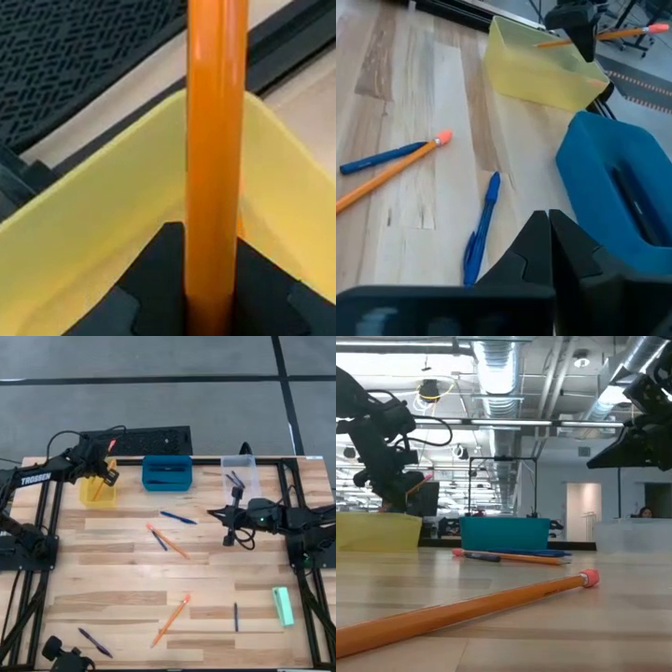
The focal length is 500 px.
Euclidean distance the long orange pencil seen at (214, 76) to the translucent yellow bin seen at (93, 245) (cm): 12
direct distance pixel (124, 0)–pixel (289, 187) (cm): 43
depth to pixel (60, 60) (cm): 51
measured distance pixel (3, 275) to pixel (201, 245) (cm): 9
camera-nearest of the long orange pencil seen at (214, 76) and the translucent yellow bin seen at (93, 245): long orange pencil
